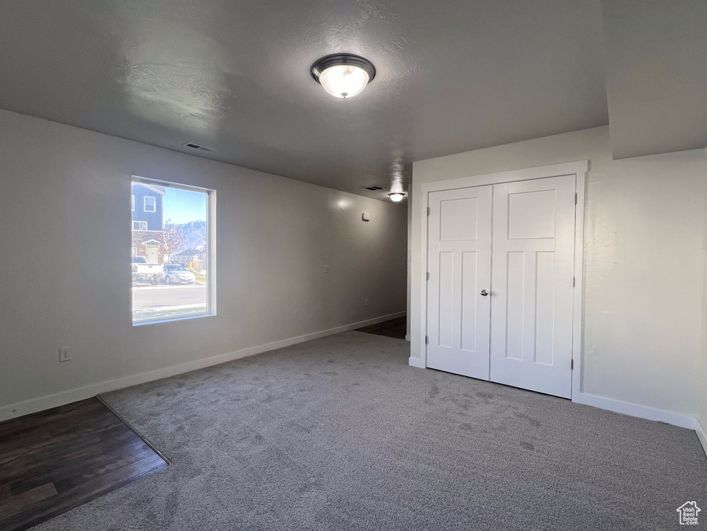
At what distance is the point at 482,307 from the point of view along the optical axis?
380cm

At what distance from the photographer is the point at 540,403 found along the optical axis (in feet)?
10.5

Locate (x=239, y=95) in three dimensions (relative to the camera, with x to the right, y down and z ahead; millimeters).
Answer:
(-843, -1258, 2568)

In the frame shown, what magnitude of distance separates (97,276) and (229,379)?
5.47 feet

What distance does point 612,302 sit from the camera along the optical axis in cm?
308

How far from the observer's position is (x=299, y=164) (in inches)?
177

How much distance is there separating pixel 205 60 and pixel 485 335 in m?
3.51

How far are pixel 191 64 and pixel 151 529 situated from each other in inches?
102

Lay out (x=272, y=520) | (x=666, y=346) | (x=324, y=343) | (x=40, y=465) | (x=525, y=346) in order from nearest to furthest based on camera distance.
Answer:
(x=272, y=520)
(x=40, y=465)
(x=666, y=346)
(x=525, y=346)
(x=324, y=343)

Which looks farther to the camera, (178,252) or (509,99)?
(178,252)

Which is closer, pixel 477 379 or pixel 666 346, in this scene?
pixel 666 346

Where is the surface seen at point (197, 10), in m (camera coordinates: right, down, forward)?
(-0.76, -1.24, 1.69)

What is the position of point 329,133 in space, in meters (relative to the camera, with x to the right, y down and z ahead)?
(-0.23, -1.27, 3.34)

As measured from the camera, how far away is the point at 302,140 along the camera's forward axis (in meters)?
3.55

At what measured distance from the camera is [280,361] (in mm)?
4484

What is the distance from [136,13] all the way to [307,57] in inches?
34.5

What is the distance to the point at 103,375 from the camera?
3461 millimetres

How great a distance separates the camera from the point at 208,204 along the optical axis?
14.4ft

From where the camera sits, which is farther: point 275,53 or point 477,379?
point 477,379

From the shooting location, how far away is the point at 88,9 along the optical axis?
1.68 meters

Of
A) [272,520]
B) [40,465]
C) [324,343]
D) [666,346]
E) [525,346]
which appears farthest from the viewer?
[324,343]

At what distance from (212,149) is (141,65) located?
173 cm

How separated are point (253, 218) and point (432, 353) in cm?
296
